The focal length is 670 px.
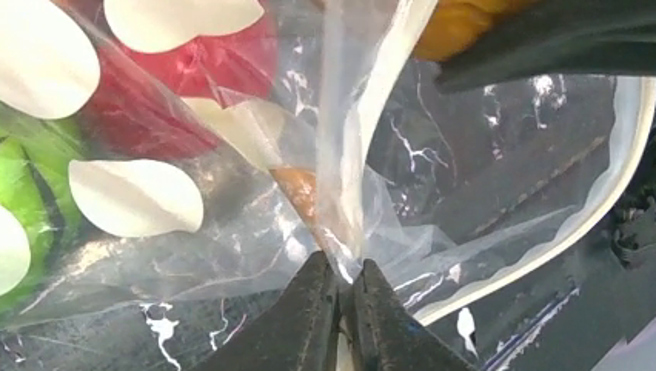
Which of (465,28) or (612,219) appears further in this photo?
(612,219)

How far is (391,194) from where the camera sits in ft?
1.029

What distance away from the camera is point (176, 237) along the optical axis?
15.5 centimetres

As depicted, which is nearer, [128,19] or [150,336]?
[128,19]

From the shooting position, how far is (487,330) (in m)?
0.357

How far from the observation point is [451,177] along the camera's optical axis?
336mm

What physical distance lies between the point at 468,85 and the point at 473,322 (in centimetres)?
22.4

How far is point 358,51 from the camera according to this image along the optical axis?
11.9cm

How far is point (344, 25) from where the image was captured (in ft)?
0.387

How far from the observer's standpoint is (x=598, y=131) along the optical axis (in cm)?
40.1

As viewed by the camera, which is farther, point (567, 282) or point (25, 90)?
point (567, 282)

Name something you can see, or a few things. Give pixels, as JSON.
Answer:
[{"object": "clear zip-top bag", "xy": [5, 46]}]

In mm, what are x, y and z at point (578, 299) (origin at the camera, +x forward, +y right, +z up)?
(395, 152, -69)

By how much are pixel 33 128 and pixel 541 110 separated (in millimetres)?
299

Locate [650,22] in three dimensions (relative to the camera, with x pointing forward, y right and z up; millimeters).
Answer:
(118, 59, 30)

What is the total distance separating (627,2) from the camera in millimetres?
117

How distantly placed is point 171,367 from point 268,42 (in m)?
0.174

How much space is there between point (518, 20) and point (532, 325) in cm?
27.7
